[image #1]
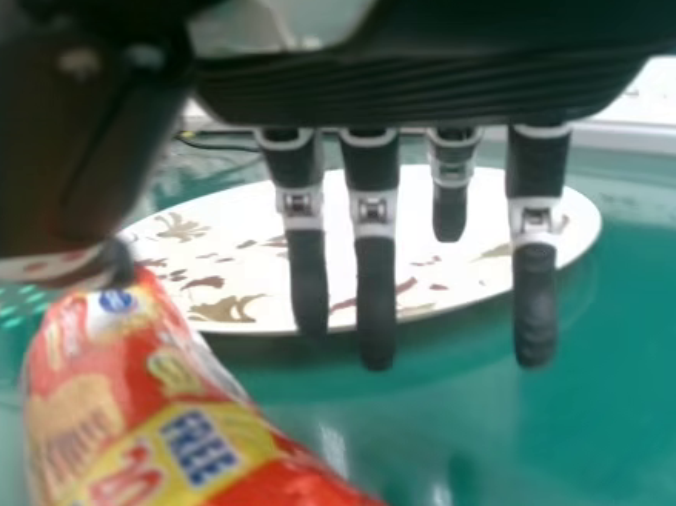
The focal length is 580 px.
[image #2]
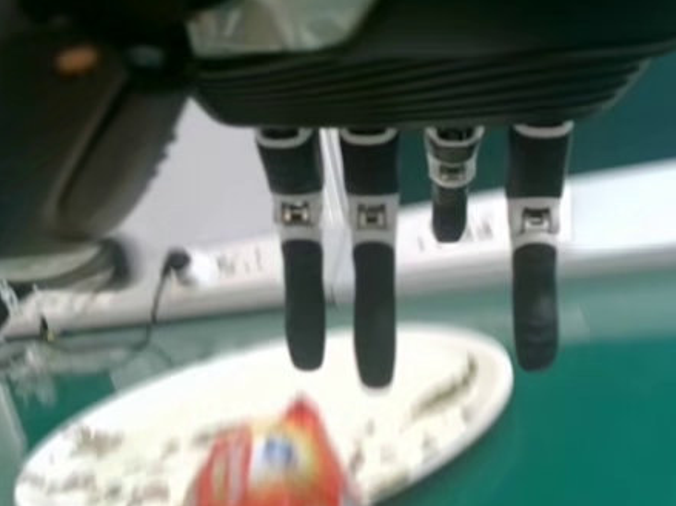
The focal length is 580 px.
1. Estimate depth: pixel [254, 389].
about 0.398 metres
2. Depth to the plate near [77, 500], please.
about 0.268 metres
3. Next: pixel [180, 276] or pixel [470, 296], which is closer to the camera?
pixel [470, 296]
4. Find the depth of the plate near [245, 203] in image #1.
about 0.427 metres
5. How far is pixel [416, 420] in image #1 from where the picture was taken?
about 0.175 metres
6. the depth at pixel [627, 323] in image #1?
about 0.212 metres
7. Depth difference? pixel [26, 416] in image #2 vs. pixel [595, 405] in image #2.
about 0.207 metres
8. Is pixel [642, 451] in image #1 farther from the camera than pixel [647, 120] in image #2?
no
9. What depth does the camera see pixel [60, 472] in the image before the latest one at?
about 0.096 metres
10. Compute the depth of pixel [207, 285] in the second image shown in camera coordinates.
about 0.792 metres
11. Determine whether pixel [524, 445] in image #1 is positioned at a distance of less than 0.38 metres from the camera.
yes
